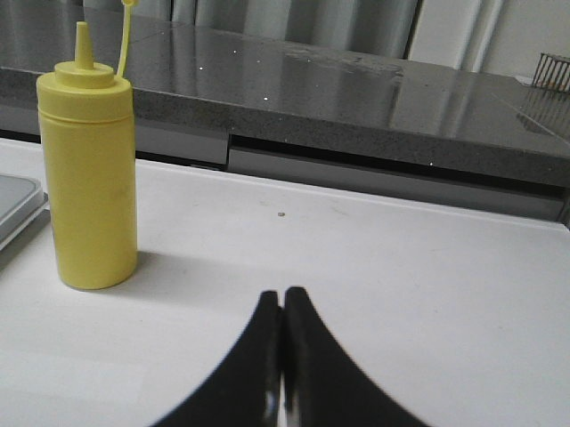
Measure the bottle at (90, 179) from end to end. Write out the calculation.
Physical size ≈ 19.8 cm
Edges: (79, 22), (99, 288)
Size in pixels = √((99 − 79)² + (288 − 22)²) = 267 px
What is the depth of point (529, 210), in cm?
60.0
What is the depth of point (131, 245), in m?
0.37
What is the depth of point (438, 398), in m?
0.31
